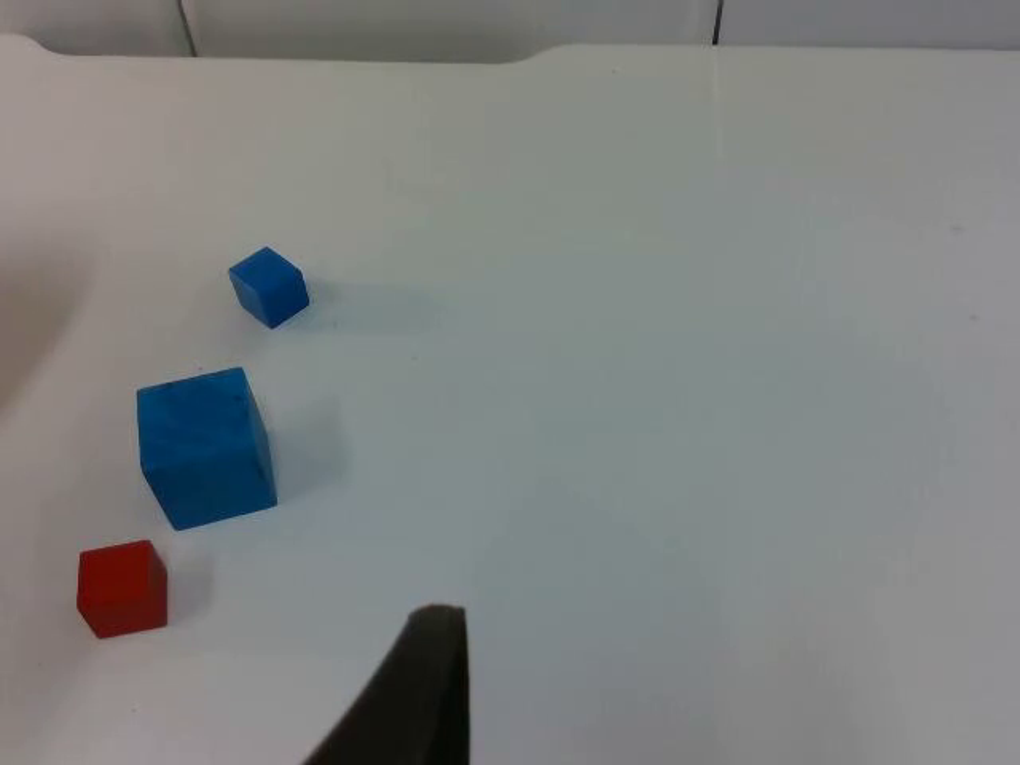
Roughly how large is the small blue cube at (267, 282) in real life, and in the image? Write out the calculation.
Real size ≈ 4.0 cm
Opposite edges: (249, 255), (290, 317)
Size in pixels = √((290 − 249)² + (317 − 255)²) = 74 px
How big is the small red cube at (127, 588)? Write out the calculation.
Real size ≈ 3.8 cm
Opposite edges: (77, 598), (168, 581)
Size in pixels = √((168 − 77)² + (598 − 581)²) = 93 px
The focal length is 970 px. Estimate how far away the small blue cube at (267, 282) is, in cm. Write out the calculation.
Depth = focal length × real size / size in pixels = 970 × 4.0 / 74 = 52.4 cm
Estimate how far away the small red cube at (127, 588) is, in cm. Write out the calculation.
Depth = focal length × real size / size in pixels = 970 × 3.8 / 93 = 39.6 cm
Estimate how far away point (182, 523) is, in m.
0.457
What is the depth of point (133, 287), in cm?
57.2
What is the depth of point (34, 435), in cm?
50.0
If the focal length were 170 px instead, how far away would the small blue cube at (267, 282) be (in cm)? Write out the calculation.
Depth = focal length × real size / size in pixels = 170 × 4.0 / 74 = 9.2 cm
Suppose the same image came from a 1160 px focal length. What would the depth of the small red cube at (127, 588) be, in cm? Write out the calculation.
Depth = focal length × real size / size in pixels = 1160 × 3.8 / 93 = 47.4 cm
